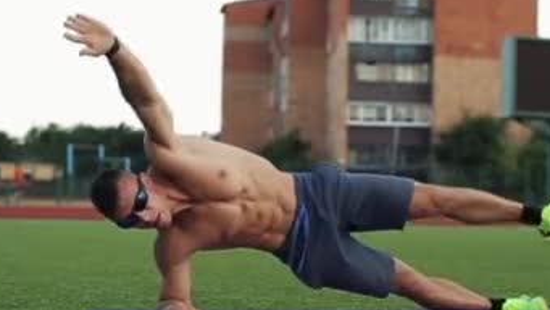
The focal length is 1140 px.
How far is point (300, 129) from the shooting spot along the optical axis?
196ft

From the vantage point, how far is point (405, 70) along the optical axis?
54.9m

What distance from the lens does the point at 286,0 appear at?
61.0m

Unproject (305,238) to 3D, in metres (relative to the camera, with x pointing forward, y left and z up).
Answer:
(6.11, -0.16, -0.44)

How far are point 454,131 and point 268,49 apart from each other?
2079cm

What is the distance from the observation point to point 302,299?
8.31 metres

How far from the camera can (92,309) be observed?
7347 millimetres

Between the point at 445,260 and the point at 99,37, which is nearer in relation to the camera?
the point at 99,37

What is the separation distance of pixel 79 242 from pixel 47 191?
59.6ft

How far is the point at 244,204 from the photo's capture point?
6056 mm

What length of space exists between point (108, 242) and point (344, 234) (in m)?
12.0

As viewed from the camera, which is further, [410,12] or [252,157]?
[410,12]

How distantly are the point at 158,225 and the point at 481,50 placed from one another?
4952 centimetres

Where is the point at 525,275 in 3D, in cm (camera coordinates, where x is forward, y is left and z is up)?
(1167, -256, -123)

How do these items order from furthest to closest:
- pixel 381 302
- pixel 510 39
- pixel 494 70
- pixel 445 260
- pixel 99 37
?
pixel 494 70, pixel 510 39, pixel 445 260, pixel 381 302, pixel 99 37

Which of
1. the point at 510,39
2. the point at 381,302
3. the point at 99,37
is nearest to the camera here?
the point at 99,37

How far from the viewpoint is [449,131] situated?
52.0m

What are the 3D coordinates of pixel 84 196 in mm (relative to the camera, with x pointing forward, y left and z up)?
(34632, 5728, -1236)

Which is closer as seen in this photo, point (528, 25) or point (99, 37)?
point (99, 37)

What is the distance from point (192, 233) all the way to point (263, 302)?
2.03m

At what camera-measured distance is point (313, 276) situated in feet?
20.2

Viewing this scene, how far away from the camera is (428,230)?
27.9m

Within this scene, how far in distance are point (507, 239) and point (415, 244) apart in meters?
3.66
